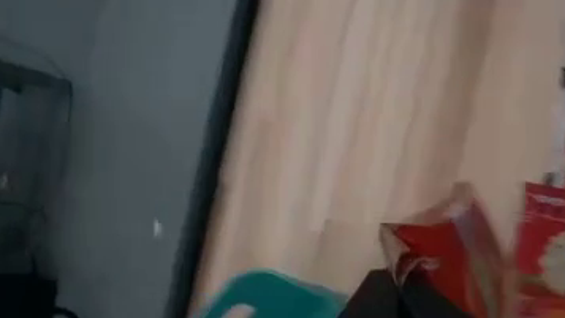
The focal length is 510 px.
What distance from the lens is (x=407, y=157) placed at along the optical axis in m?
0.426

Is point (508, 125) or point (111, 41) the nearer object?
point (508, 125)

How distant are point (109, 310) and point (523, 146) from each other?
6.504ft

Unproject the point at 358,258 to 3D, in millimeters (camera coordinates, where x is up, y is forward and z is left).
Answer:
(-86, 435, -66)

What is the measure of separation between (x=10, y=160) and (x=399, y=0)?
8.647 feet

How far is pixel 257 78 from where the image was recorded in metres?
0.573

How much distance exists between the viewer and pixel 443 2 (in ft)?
1.439

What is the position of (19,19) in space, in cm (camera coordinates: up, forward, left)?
(76.5, 315.6, 144.9)

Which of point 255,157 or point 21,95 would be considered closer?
point 255,157

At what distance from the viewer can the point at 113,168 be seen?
2.251 meters

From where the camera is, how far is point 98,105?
2.441m

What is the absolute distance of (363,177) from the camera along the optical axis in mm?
451

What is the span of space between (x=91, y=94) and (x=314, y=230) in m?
2.244

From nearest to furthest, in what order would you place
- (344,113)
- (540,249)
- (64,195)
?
1. (540,249)
2. (344,113)
3. (64,195)

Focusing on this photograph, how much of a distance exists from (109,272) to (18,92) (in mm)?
1093

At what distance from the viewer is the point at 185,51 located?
2095 mm

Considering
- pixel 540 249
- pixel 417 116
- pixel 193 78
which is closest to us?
pixel 540 249

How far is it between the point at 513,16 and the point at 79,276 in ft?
7.210

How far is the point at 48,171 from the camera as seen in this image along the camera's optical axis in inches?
102.94

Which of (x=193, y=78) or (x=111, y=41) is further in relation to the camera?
(x=111, y=41)

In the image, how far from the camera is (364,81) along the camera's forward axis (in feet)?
1.559

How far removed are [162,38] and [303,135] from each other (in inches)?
72.51

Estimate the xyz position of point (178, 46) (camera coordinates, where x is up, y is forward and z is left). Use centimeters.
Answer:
(43.5, 213.5, 40.0)
